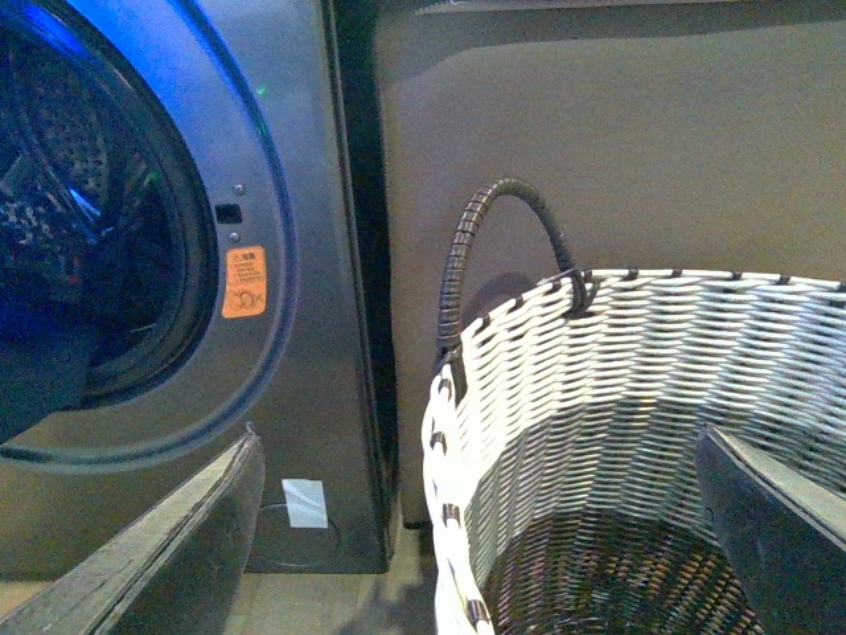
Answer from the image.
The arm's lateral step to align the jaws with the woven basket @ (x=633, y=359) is 156 mm to the right.
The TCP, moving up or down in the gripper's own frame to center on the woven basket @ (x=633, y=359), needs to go 160 mm down.
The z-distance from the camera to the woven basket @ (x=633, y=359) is 412 mm.
